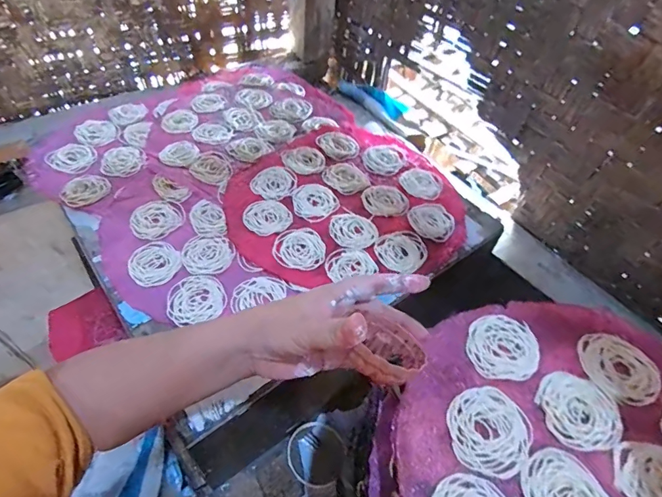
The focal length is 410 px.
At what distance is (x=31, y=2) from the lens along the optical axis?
0.767 metres

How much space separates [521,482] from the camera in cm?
34.6

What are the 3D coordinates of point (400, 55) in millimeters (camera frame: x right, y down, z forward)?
(159, -450, 982)

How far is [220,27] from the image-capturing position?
1001mm

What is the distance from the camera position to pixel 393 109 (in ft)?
3.506

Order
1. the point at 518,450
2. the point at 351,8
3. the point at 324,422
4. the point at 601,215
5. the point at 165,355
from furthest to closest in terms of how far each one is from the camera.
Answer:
the point at 351,8 → the point at 601,215 → the point at 324,422 → the point at 518,450 → the point at 165,355

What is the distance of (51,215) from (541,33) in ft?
3.371

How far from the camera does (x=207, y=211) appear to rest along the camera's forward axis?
600 millimetres

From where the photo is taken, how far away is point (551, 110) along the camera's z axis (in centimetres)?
72.7

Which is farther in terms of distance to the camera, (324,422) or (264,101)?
(264,101)

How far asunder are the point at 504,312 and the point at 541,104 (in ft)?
1.523

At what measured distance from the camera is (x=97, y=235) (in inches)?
21.51

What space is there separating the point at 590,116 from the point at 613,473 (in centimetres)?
53.3

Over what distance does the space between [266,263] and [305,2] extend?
2.590ft

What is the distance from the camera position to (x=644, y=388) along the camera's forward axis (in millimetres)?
404

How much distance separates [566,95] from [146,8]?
0.853 meters

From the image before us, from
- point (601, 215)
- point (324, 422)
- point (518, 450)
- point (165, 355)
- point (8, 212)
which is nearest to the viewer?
point (165, 355)

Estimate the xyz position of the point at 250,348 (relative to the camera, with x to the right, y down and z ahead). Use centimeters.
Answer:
(-5.7, 7.0, 28.4)

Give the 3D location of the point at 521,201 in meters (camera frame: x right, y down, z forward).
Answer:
(0.372, -0.093, 0.848)

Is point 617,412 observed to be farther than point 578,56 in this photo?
No

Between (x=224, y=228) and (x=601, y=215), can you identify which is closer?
(x=224, y=228)

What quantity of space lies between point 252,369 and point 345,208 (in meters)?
0.361

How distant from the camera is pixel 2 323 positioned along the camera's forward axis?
95.3cm
